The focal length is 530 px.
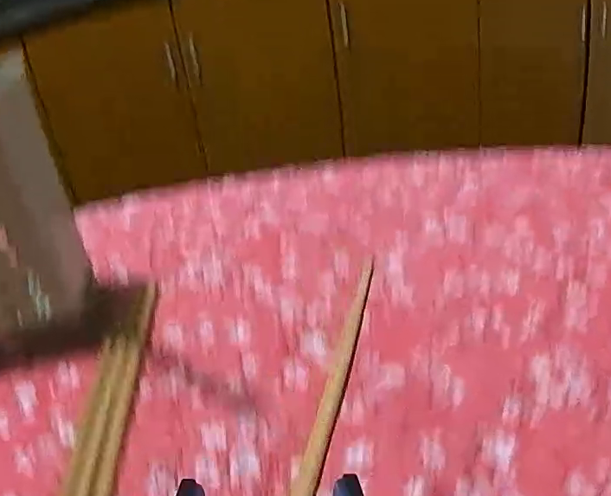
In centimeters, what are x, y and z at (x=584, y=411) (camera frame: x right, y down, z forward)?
(12.0, 6.3, 19.7)

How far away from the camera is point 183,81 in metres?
1.311

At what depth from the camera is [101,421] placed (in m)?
0.215

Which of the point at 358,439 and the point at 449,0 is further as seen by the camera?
the point at 449,0

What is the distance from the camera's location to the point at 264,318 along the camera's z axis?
0.873 ft

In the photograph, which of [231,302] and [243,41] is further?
[243,41]

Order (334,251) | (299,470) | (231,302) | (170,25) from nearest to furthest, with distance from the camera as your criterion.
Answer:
1. (299,470)
2. (231,302)
3. (334,251)
4. (170,25)

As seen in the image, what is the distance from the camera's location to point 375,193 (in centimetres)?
36.6

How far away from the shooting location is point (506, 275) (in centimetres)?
28.0

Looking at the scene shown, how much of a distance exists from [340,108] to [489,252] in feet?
3.928

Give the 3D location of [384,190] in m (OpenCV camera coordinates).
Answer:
(0.055, -0.041, 0.368)

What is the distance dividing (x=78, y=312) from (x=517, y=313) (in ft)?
0.729

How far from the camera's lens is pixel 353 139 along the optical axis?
1.487m

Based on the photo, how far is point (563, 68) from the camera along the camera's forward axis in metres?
1.453

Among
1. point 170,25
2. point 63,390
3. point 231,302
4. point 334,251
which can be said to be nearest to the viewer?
point 63,390

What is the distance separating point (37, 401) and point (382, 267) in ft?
0.638

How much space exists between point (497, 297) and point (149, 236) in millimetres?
221

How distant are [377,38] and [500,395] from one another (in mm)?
1296

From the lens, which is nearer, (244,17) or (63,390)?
(63,390)

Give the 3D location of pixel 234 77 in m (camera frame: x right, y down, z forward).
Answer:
(-0.176, -0.447, 1.330)

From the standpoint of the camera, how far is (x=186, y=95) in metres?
1.331

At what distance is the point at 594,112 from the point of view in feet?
5.076

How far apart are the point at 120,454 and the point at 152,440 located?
0.050 feet
